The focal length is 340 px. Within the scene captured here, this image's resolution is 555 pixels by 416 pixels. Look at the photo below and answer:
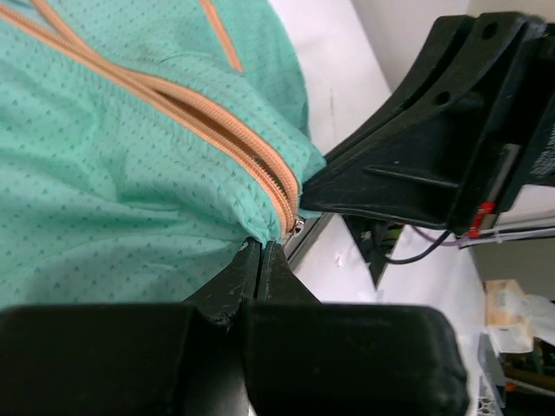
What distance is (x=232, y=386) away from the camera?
6.6cm

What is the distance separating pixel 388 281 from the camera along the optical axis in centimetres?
46.3

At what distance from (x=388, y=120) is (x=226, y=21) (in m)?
0.183

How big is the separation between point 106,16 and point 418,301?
52.0 centimetres

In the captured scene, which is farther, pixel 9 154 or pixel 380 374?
pixel 9 154

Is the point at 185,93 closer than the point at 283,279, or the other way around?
the point at 283,279

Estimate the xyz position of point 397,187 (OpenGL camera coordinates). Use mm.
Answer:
(61, 12, -174)

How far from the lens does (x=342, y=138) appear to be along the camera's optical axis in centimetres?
45.8

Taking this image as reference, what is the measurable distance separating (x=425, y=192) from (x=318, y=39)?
371 millimetres

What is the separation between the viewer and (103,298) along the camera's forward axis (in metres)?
0.157

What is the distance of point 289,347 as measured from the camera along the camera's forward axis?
0.031 metres

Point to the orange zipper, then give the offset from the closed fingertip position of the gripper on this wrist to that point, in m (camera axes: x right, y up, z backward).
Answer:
[234,143], offset (-0.013, 0.047, -0.004)

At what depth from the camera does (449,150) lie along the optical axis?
166 millimetres

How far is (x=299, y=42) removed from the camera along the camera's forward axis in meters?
0.428

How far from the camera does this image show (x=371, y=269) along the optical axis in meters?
0.429

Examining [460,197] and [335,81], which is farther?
[335,81]

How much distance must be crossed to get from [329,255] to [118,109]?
25.6 centimetres

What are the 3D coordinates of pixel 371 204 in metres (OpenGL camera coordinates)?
(0.048, 0.004, -0.174)
